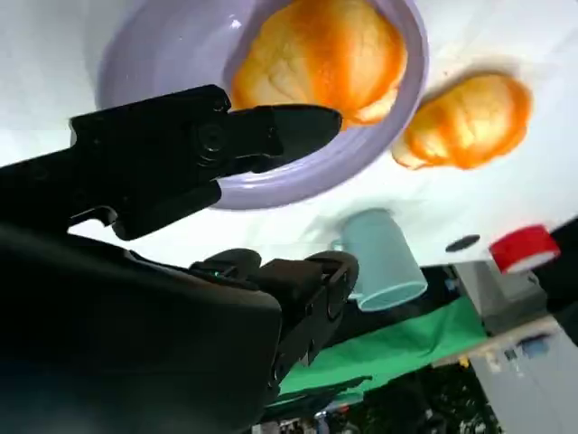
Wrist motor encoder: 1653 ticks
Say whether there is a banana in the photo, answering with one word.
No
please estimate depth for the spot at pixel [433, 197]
16.4 inches
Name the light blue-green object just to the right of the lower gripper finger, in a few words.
A mug
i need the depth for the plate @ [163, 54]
7.5 inches
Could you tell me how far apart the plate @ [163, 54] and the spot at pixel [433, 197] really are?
13.2 inches
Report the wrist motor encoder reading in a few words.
1653 ticks
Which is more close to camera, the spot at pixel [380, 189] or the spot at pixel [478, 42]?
the spot at pixel [478, 42]
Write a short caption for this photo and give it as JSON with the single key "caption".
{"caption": "A black robot gripper reaches over a white table with bread rolls, a purple dish and a pale blue-green cup."}
